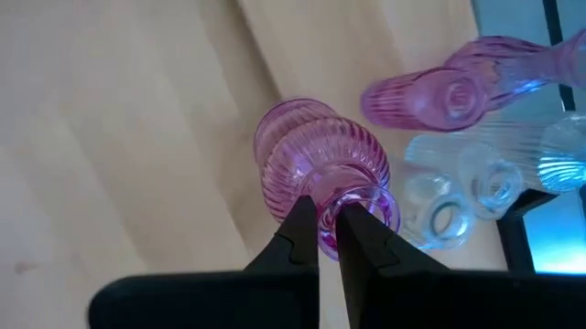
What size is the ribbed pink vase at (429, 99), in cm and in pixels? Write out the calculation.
Physical size ≈ 9.0 cm
Endpoints: (362, 99), (486, 99)
Apparent size = 486 - 362 = 124 px
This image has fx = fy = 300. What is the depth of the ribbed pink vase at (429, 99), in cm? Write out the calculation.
Depth = focal length × physical size / apparent size = 300 × 9.0 / 124 = 21.8 cm
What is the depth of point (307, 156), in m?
0.124
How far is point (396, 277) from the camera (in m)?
0.056
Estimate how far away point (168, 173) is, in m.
0.274
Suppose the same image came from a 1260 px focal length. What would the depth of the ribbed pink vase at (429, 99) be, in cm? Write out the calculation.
Depth = focal length × physical size / apparent size = 1260 × 9.0 / 124 = 91.5 cm
